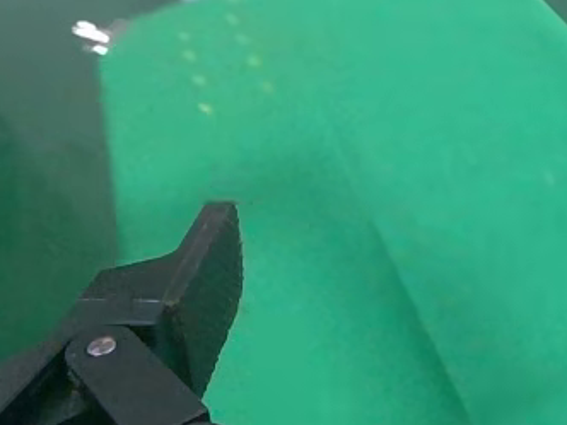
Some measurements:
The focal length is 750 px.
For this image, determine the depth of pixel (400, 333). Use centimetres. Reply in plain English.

Looking through the camera, pixel (400, 333) is about 68.4 centimetres away.

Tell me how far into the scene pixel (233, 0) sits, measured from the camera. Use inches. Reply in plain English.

The depth of pixel (233, 0) is 46.3 inches.

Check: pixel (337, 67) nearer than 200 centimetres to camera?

yes

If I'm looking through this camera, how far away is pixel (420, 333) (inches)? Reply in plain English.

Along the camera's viewing axis, pixel (420, 333) is 26.6 inches out.

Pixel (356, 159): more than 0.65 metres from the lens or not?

yes

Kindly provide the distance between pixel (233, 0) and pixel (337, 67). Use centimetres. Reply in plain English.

Between pixel (233, 0) and pixel (337, 67), the distance is 27.9 centimetres.

